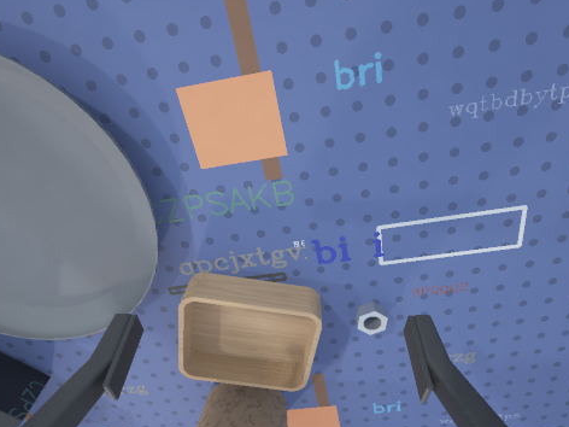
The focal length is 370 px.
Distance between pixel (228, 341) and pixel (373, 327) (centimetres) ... 9 cm
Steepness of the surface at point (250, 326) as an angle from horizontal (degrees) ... 0°
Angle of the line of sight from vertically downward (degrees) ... 27°
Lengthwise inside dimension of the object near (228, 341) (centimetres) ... 7 cm
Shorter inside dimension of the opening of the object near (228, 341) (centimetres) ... 6 cm
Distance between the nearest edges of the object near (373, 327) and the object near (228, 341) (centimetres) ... 2 cm
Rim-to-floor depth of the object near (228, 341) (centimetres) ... 2 cm
